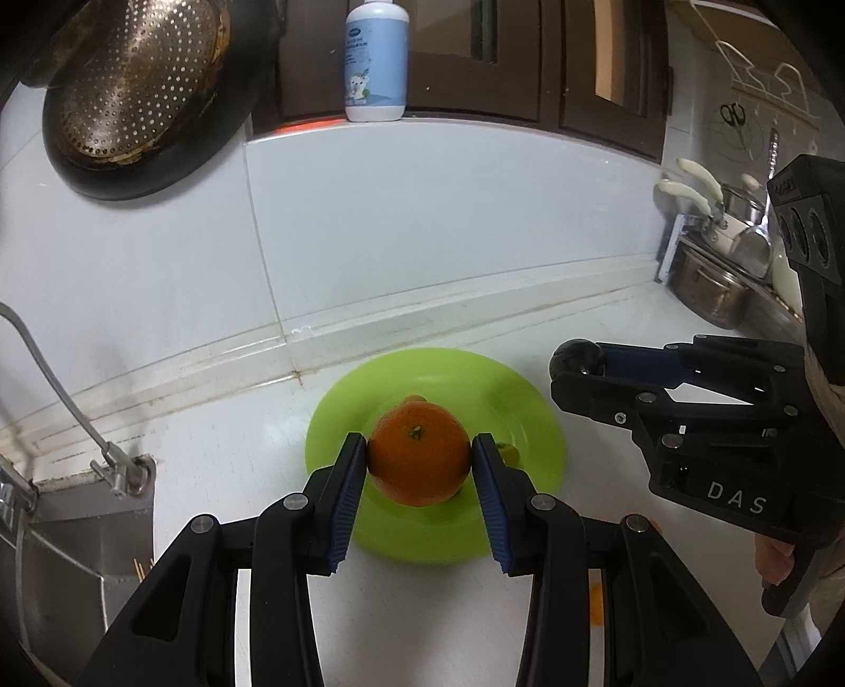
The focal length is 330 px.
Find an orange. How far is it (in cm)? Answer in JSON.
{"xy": [418, 449], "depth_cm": 10.7}
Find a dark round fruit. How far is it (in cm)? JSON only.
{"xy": [582, 356], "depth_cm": 13.8}
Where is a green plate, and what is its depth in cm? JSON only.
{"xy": [479, 390], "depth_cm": 31.6}
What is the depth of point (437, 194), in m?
0.301
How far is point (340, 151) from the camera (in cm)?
23.7
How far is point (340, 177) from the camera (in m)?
0.253
